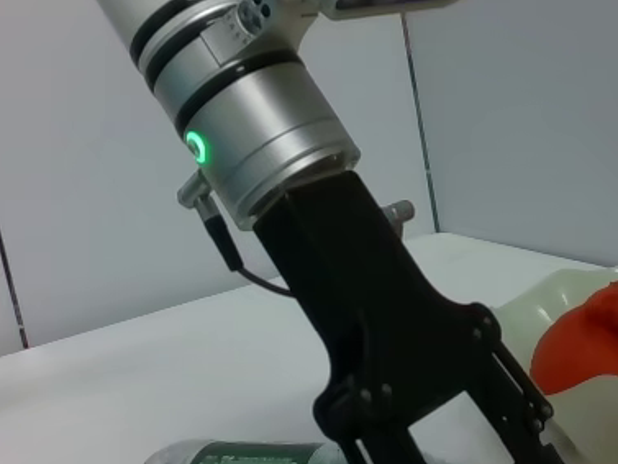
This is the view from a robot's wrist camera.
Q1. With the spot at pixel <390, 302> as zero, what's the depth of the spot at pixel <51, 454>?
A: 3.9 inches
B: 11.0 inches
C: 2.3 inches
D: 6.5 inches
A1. B

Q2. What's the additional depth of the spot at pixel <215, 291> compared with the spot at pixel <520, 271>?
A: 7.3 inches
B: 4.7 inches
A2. B

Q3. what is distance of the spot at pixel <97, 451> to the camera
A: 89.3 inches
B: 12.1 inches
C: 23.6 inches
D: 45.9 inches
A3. C

